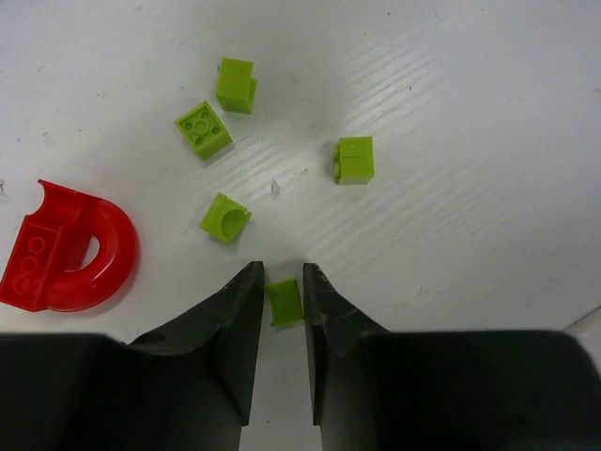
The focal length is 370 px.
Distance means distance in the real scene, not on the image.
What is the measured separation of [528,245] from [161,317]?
15.8cm

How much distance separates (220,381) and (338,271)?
0.307 feet

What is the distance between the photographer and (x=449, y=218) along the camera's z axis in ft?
0.513

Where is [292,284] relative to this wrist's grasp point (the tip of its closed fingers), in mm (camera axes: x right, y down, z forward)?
(2, 6, 1)

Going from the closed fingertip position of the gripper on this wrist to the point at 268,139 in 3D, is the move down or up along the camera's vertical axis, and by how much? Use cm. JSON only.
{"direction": "up", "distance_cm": 5.6}

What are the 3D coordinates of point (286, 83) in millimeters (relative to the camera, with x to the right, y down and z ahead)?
(-7, -65, 161)

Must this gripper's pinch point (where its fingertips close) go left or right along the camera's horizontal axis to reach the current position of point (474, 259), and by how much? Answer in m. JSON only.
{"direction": "right", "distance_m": 0.079}

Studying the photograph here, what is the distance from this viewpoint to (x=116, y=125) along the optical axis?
0.526 ft

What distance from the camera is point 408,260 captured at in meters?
0.155

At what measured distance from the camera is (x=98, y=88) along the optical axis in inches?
6.37

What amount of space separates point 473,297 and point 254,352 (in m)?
0.095

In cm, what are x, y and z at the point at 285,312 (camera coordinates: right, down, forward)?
(-0.7, 3.3, 14.9)

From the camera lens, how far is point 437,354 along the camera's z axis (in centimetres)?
3.2

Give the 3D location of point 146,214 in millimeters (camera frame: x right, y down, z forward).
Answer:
(-67, -7, 157)

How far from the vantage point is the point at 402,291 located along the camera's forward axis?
154mm

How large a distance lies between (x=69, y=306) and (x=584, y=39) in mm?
245

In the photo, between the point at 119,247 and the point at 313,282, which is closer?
the point at 313,282

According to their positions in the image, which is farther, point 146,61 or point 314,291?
point 146,61

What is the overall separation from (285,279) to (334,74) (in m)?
0.092

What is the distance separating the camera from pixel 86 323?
6.04 inches

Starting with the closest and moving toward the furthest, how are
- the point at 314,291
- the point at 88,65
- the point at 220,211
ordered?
the point at 314,291 < the point at 220,211 < the point at 88,65

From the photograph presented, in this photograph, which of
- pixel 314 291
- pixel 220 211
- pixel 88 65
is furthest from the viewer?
pixel 88 65

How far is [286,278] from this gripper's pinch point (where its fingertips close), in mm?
6

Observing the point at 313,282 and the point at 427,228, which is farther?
the point at 427,228

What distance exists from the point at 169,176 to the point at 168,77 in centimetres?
4.5

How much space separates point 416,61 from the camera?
16.2 centimetres

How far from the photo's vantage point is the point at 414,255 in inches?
6.11
